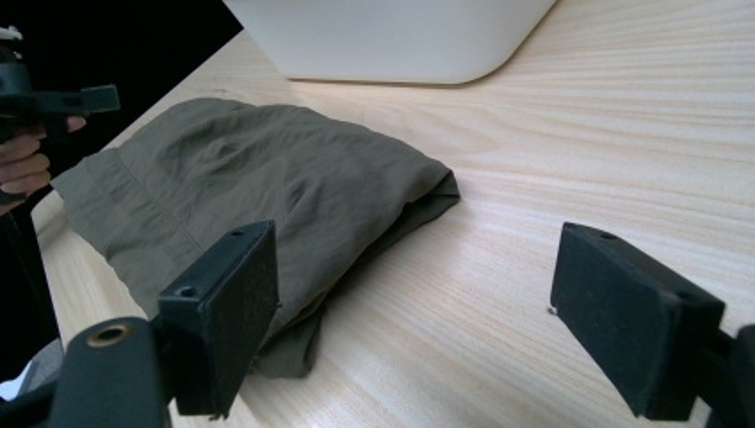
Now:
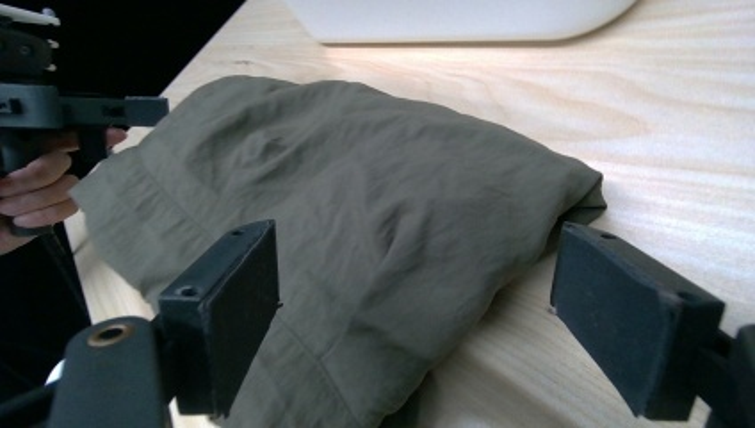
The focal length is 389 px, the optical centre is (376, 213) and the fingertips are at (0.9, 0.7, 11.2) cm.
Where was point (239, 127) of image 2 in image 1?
[205, 134]
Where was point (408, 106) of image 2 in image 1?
[336, 124]
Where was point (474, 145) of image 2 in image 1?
[369, 148]
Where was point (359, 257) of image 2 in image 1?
[274, 217]
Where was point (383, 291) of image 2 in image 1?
[287, 237]
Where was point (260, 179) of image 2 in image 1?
[215, 171]
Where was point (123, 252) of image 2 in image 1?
[95, 225]
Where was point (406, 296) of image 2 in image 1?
[302, 241]
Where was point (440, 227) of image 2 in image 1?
[328, 194]
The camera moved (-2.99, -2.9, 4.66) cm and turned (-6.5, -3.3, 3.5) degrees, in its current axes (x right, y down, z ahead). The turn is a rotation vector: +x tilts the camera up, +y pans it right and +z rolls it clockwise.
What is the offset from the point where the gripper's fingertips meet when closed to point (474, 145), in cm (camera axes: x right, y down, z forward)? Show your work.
Match in image 1: (369, 148)
Lens distortion: small
Without the rotation = (369, 148) rotated by (6.5, 3.3, -3.5) degrees = (386, 101)
Shift in x = 386 − 474 = -88 px
Pixels from centre = 386 − 376 = 10 px
Depth = (focal length × move right − pixels from centre × move ahead) ÷ shift = (389 × (-2.99) − 10 × 4.66) ÷ (-88) = (-1163.11 − 46.6) ÷ (-88) = -1209.71 ÷ (-88) = 13.7 cm
Right of the camera = (x − centre x) × depth ÷ focal length = (474 − 376) × 13.7 ÷ 389 = 3.5 cm
Down from the camera = (y − centre y) × depth ÷ focal length = (145 − 213) × 13.7 ÷ 389 = -2.4 cm
Offset = (right, down, depth) − fingertips = (3.5, -2.4, 13.7) − (0.9, 0.7, 11.2) = (2.6, -3.1, 2.5) cm
Would closing now pinch that exact spot? no
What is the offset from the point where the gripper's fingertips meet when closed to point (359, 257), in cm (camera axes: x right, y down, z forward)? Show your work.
Match in image 1: (274, 217)
Lens distortion: small
Without the rotation = (274, 217) rotated by (6.5, 3.3, -3.5) degrees = (296, 178)
Shift in y = 178 − 257 = -79 px
Pixels from centre = 178 − 213 = -35 px
Depth = (focal length × move down − pixels from centre × move ahead) ÷ shift = (389 × (-2.9) − (-35) × 4.66) ÷ (-79) = (-1128.1 − (-163.1)) ÷ (-79) = -965 ÷ (-79) = 12.2 cm
Right of the camera = (x − centre x) × depth ÷ focal length = (359 − 376) × 12.2 ÷ 389 = -0.5 cm
Down from the camera = (y − centre y) × depth ÷ focal length = (257 − 213) × 12.2 ÷ 389 = 1.4 cm
Offset = (right, down, depth) − fingertips = (-0.5, 1.4, 12.2) − (0.9, 0.7, 11.2) = (-1.4, 0.7, 1.0) cm
Would closing now pinch that exact spot? maybe
